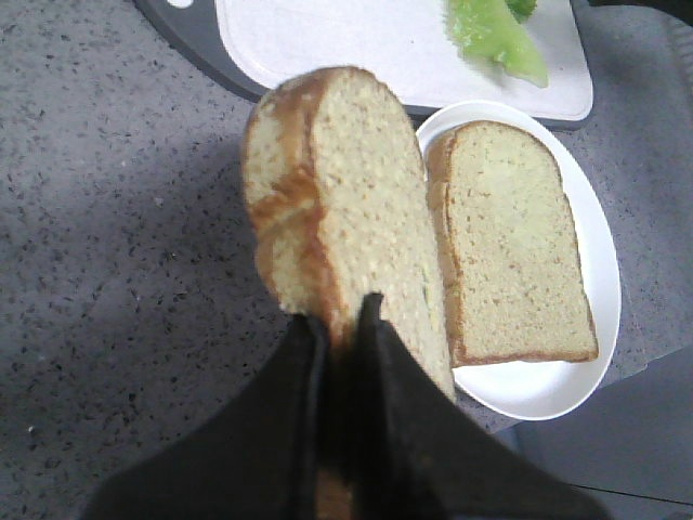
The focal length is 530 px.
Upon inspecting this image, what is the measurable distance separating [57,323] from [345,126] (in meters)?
0.13

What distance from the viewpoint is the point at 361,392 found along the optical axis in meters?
0.10

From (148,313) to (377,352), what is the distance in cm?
13.9

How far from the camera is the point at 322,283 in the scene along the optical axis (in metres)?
0.11

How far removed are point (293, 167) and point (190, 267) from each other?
0.403 ft

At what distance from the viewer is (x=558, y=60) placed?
410 millimetres

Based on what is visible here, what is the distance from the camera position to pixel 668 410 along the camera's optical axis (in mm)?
951

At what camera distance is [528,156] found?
1.085 ft

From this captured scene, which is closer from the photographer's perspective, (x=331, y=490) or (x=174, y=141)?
(x=331, y=490)

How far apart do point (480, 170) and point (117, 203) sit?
190mm

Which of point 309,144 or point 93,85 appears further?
point 93,85

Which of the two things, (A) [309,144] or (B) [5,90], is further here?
(B) [5,90]

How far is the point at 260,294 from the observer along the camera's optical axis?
0.779ft

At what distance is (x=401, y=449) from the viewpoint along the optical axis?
0.07 metres

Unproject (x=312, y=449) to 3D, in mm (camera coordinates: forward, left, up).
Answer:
(80, 5, -32)

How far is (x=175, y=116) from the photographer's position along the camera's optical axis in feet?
0.78

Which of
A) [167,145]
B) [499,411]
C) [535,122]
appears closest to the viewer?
[167,145]

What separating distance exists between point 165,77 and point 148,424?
14.7cm

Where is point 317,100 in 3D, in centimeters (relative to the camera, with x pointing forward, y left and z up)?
(12.6, 0.7, 3.2)

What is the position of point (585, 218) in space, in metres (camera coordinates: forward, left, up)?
(0.361, -0.161, 0.012)

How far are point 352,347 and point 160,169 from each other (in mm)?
151

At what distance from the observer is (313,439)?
82 mm

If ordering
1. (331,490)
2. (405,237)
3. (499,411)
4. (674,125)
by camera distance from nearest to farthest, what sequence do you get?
1. (331,490)
2. (405,237)
3. (499,411)
4. (674,125)
